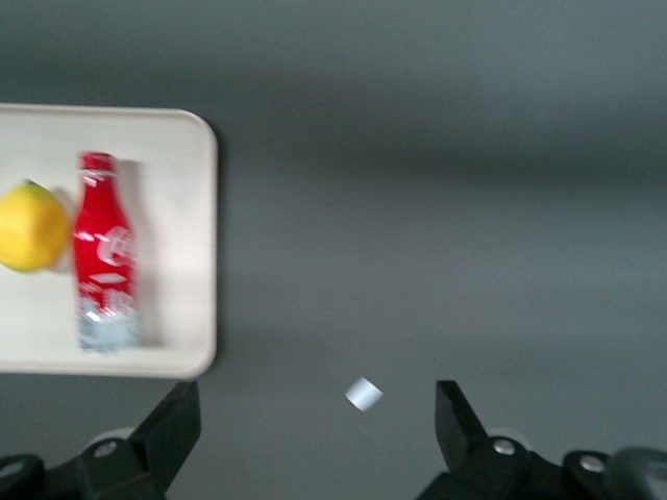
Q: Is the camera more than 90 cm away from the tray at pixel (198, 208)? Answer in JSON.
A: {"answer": false}
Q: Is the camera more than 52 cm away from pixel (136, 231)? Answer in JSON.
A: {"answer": false}
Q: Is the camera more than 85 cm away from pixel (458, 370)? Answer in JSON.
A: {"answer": false}
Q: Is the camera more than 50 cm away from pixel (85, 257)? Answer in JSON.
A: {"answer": false}
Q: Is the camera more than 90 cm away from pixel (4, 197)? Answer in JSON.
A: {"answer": false}
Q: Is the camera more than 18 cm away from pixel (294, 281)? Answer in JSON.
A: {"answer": true}
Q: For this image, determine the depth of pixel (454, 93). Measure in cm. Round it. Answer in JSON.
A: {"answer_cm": 41}
